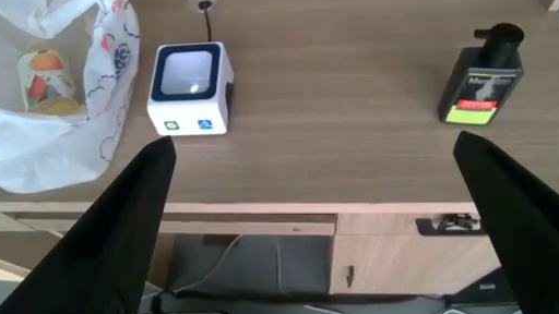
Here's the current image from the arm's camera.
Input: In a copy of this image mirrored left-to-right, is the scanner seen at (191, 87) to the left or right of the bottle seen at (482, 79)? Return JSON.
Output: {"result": "right"}
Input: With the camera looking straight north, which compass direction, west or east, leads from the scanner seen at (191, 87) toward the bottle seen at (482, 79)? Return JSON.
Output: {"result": "east"}
